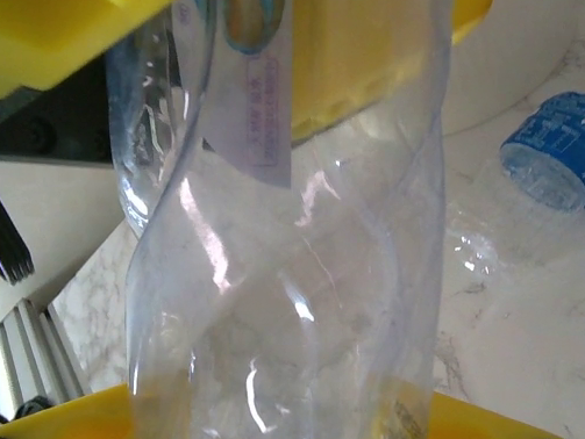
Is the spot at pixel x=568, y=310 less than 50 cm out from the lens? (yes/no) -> Yes.
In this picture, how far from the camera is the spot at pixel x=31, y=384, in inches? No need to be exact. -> About 20 in.
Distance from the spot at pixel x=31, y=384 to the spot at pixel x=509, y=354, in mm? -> About 510 mm.
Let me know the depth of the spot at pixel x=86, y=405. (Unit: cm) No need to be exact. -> About 7 cm.
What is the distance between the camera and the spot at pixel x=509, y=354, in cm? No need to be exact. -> About 28 cm.
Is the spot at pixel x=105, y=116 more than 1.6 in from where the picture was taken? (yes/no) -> Yes.
